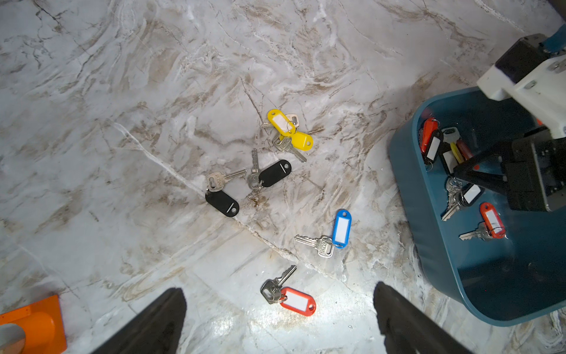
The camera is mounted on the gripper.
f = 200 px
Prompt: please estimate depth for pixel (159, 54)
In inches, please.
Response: 11.1 inches

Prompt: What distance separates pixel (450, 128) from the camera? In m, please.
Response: 0.294 metres

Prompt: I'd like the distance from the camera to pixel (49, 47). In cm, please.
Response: 27.1 centimetres

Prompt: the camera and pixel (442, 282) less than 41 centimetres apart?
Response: yes

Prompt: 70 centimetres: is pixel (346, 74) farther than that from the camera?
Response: no

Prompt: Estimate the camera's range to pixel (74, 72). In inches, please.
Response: 10.6 inches

